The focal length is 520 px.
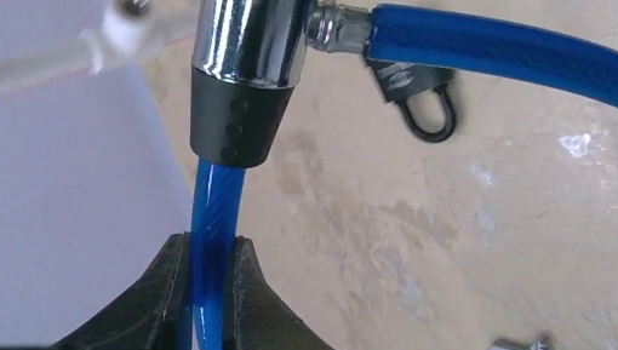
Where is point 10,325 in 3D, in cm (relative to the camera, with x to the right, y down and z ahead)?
(-36.8, 18.6, 60.3)

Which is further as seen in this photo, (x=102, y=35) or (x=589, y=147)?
(x=102, y=35)

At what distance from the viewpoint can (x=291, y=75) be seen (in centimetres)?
10.8

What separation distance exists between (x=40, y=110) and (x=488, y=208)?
554mm

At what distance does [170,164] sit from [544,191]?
53.0 centimetres

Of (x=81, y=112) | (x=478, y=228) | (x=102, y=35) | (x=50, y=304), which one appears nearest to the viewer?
(x=102, y=35)

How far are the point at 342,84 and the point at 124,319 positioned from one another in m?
0.391

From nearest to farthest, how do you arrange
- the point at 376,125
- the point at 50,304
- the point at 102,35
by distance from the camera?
the point at 102,35 < the point at 376,125 < the point at 50,304

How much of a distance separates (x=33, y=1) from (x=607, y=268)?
0.689m

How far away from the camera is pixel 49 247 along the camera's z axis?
0.640 meters

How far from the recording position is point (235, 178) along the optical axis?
0.402 feet

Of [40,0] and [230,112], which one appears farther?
[40,0]

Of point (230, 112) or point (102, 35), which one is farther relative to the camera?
point (102, 35)

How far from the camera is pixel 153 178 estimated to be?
2.430 ft

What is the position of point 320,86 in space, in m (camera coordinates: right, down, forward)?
(0.009, -0.080, 0.474)

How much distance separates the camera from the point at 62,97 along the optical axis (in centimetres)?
66.6

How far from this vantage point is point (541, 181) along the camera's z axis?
36.6 centimetres

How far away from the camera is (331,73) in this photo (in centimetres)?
46.0

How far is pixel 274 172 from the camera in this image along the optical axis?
0.574 m

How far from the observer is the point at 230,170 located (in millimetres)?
120

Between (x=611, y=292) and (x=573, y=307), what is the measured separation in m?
0.030

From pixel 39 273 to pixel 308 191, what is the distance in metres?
0.369

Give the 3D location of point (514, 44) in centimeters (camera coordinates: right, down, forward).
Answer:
(4.1, -2.6, 11.0)
